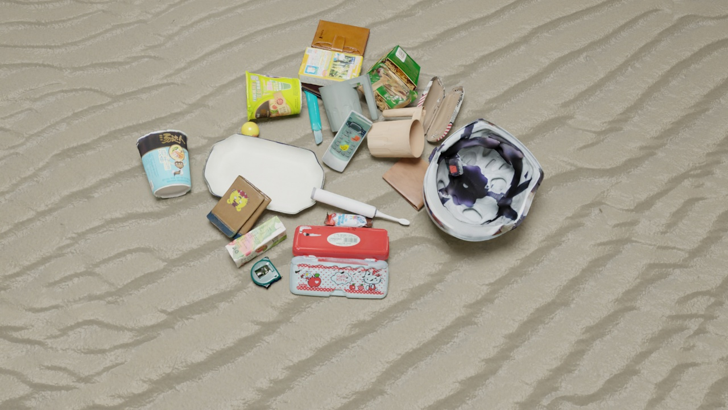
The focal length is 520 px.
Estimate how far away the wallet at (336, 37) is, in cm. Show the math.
Endpoints: (314, 33), (367, 43)
True size: about 13.3 cm
Size in pixels = sqrt((367 - 314)^2 + (43 - 33)^2) = 54 px
Distance from the camera = focal length * true size / size in pixels = 520 * 13.3 / 54 = 128.1 cm
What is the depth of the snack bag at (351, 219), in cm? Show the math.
Endpoints: (325, 219), (372, 221)
True size: about 10.1 cm
Size in pixels = sqrt((372 - 325)^2 + (221 - 219)^2) = 47 px
Distance from the camera = focal length * true size / size in pixels = 520 * 10.1 / 47 = 111.7 cm
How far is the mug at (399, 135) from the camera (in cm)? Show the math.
Endpoints: (367, 134), (424, 134)
True size: about 12.8 cm
Size in pixels = 424 - 367 = 57 px
Distance from the camera = focal length * true size / size in pixels = 520 * 12.8 / 57 = 116.8 cm
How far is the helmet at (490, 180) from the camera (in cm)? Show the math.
Endpoints: (482, 119), (482, 241)
True size: about 25.7 cm
Size in pixels = 241 - 119 = 122 px
Distance from the camera = focal length * true size / size in pixels = 520 * 25.7 / 122 = 109.5 cm
